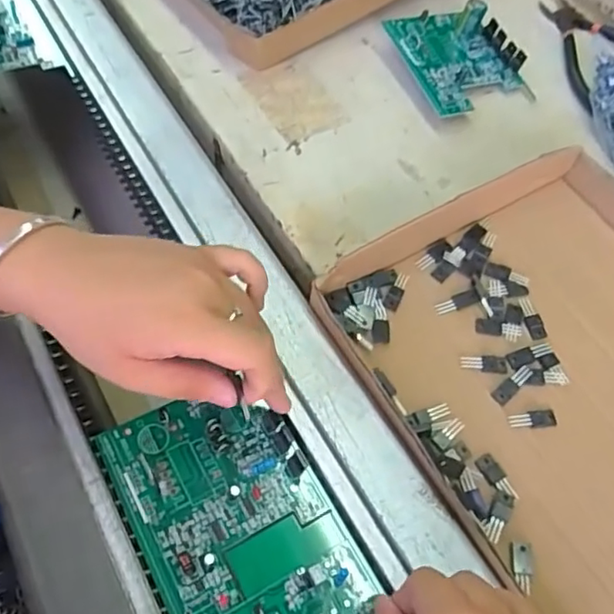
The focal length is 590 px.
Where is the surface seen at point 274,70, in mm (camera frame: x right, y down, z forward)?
(-27, -201, 505)

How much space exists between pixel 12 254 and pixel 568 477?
313 millimetres

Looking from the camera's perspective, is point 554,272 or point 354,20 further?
point 354,20

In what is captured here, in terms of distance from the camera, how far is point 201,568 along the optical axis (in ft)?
0.942

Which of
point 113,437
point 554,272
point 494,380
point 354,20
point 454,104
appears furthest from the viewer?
point 354,20

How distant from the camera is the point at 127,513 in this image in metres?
0.297

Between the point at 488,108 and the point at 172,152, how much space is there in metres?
0.260

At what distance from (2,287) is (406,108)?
347mm

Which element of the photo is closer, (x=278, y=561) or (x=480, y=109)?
(x=278, y=561)

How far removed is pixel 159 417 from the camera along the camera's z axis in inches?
12.78

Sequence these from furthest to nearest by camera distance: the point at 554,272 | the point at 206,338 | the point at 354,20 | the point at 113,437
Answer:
the point at 354,20, the point at 554,272, the point at 113,437, the point at 206,338

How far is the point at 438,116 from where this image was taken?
472 millimetres

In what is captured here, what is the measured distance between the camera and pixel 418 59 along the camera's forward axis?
19.37 inches

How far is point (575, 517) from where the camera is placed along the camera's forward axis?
1.083 ft

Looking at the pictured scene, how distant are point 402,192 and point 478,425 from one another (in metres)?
0.183

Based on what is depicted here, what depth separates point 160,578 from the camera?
28.3cm

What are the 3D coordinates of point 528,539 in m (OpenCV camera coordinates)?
(0.118, 0.124, 0.320)

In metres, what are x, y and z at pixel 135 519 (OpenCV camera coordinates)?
(-0.086, 0.107, 0.295)

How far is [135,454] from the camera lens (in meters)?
0.313

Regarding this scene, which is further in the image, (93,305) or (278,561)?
(278,561)

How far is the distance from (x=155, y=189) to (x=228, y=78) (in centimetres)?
15.2

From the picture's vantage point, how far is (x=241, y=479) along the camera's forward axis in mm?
313

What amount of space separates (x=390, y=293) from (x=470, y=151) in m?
0.159
